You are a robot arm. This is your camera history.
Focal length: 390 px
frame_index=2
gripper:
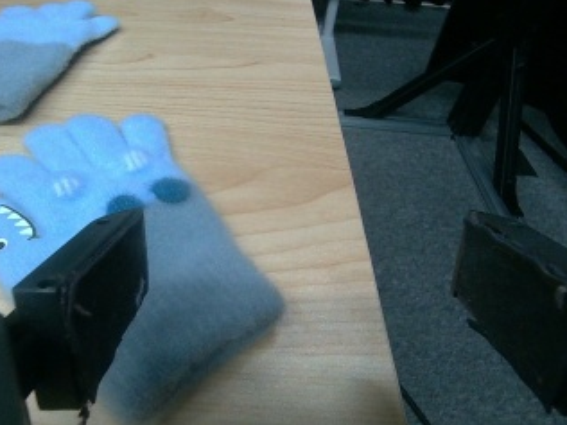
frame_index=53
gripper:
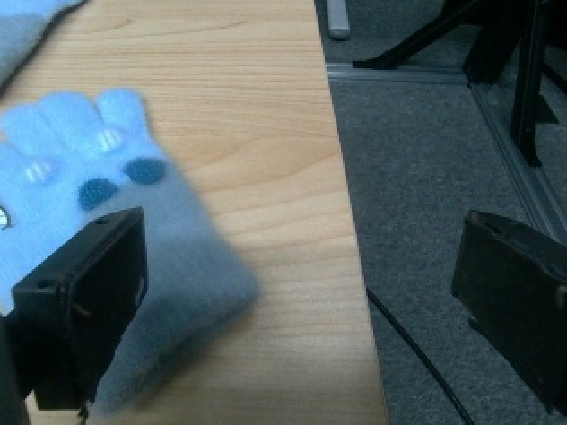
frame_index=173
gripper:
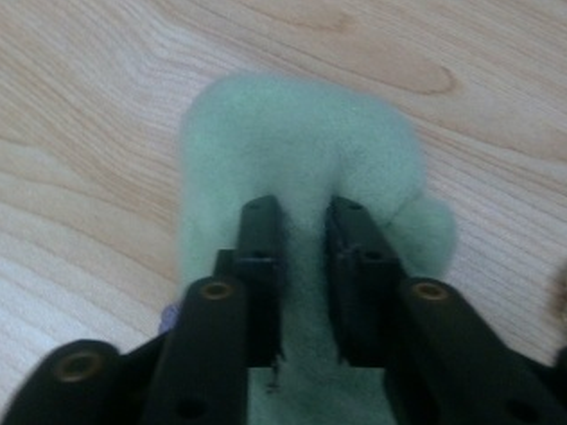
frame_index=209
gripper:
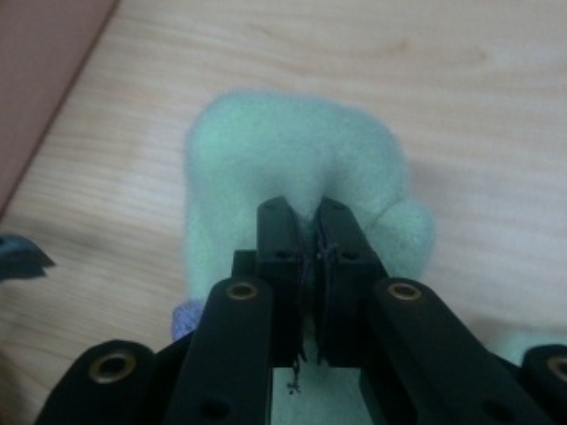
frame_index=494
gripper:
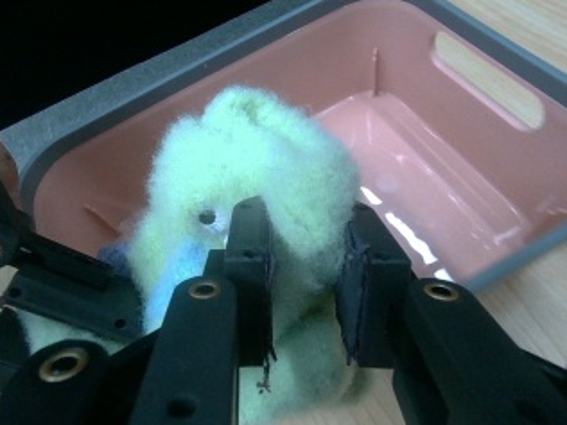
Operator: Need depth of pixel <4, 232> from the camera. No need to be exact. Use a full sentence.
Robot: The distance from the camera to pixel <4, 232> comes out to 9 cm.
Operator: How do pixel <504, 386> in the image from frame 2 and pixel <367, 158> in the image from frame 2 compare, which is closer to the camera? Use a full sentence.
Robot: Of pixel <504, 386> in the image from frame 2 and pixel <367, 158> in the image from frame 2, the shallower in depth is pixel <504, 386> in the image from frame 2.
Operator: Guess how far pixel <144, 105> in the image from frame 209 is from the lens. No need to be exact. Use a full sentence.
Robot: The distance between the lens and pixel <144, 105> in the image from frame 209 is 24 cm.
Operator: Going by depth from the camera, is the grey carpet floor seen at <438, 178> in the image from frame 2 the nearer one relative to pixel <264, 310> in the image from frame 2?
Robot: No.
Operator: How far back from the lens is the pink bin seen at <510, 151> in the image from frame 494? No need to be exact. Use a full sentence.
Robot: From the lens, the pink bin seen at <510, 151> in the image from frame 494 is about 23 cm away.
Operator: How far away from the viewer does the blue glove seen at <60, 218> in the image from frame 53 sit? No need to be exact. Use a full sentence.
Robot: From where the picture was taken, the blue glove seen at <60, 218> in the image from frame 53 is about 13 cm away.
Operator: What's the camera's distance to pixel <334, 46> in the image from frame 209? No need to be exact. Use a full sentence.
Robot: The distance between the lens and pixel <334, 46> in the image from frame 209 is 23 cm.
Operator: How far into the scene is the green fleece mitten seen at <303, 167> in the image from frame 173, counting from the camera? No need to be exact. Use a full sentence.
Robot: The depth of the green fleece mitten seen at <303, 167> in the image from frame 173 is 9 cm.
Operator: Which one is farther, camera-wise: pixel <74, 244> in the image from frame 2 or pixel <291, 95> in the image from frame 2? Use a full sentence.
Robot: Between pixel <74, 244> in the image from frame 2 and pixel <291, 95> in the image from frame 2, the more distant from the lens is pixel <291, 95> in the image from frame 2.
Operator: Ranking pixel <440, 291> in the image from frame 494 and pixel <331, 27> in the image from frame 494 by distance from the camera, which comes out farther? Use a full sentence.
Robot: Of pixel <440, 291> in the image from frame 494 and pixel <331, 27> in the image from frame 494, the more distant from the viewpoint is pixel <331, 27> in the image from frame 494.
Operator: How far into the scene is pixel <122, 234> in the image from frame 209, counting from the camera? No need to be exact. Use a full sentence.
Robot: The picture puts pixel <122, 234> in the image from frame 209 at a depth of 21 cm.
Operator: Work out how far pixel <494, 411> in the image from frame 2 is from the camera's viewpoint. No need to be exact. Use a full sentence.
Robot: Pixel <494, 411> in the image from frame 2 is at a depth of 73 cm.
